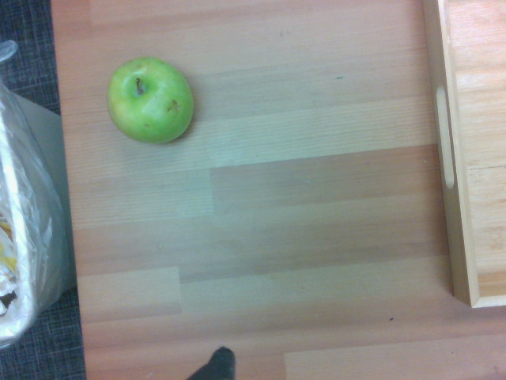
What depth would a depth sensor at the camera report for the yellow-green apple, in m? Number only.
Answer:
0.387
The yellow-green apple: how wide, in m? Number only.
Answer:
0.070
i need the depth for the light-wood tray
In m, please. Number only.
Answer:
0.416
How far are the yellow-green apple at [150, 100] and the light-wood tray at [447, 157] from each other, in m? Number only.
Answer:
0.255
